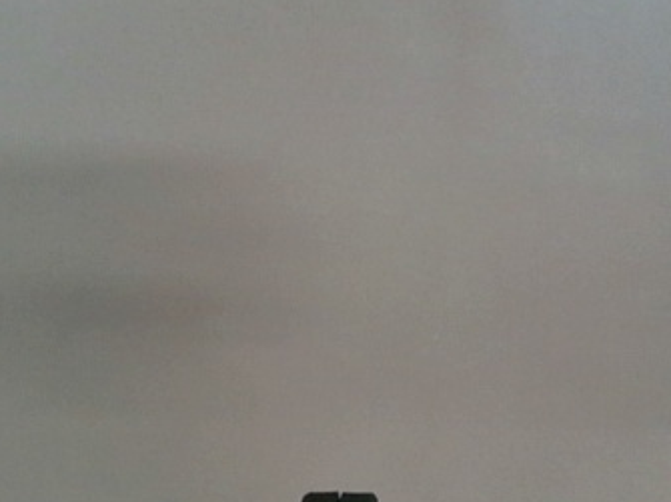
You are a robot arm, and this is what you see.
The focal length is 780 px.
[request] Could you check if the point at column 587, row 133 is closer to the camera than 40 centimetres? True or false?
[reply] False.
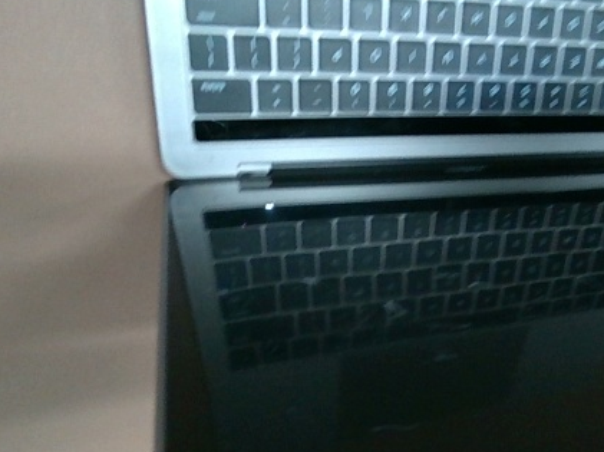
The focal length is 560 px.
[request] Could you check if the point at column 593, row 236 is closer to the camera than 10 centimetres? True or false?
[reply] False.
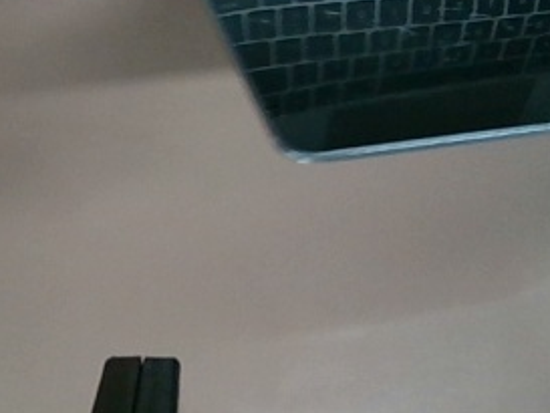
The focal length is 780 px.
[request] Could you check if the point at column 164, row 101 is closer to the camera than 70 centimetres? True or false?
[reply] True.
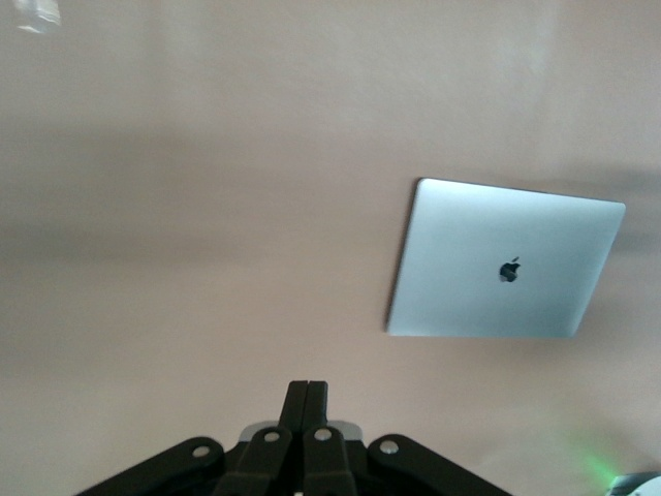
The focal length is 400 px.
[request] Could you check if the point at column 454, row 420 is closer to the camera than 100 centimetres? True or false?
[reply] True.
